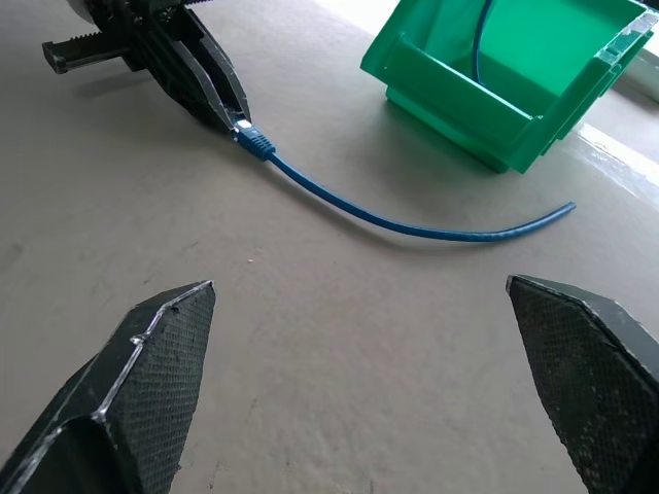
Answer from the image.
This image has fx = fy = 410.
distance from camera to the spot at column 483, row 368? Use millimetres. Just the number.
175
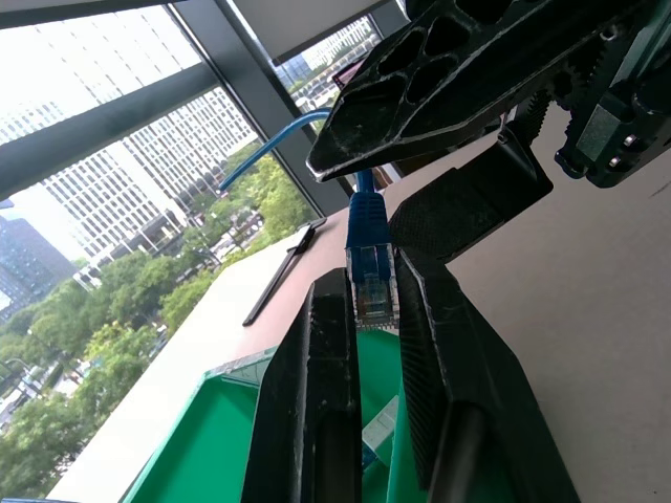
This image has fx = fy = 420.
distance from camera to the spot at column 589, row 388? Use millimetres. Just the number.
210
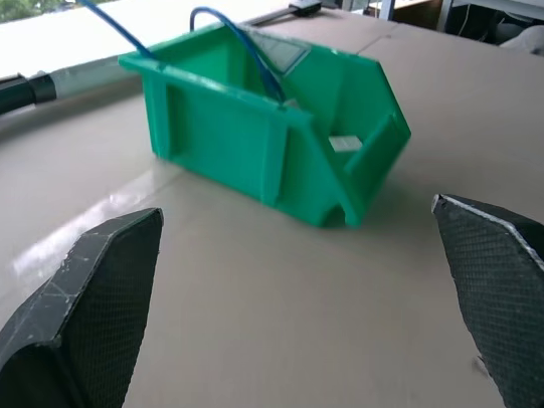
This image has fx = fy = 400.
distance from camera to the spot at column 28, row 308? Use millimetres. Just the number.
61
